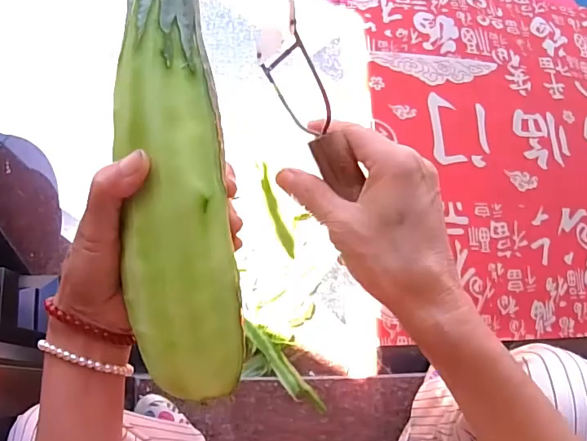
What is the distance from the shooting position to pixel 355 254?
25.2cm

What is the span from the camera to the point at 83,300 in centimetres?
26.3

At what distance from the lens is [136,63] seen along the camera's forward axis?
0.245 metres

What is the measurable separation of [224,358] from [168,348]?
0.102 ft

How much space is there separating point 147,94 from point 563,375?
0.315m

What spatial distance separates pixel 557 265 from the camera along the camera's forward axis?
2.694 feet

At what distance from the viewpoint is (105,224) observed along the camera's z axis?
0.800 ft

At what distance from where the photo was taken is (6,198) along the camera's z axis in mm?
838

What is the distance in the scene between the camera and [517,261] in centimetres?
81.5

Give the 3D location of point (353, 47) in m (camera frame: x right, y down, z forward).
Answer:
(0.116, -0.342, 0.944)

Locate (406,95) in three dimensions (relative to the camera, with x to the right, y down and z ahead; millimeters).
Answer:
(211, -240, 914)

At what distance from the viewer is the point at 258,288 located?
77.4 centimetres

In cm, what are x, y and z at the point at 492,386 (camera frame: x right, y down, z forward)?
(10.4, 8.4, 23.6)

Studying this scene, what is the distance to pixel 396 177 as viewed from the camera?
24.9 centimetres
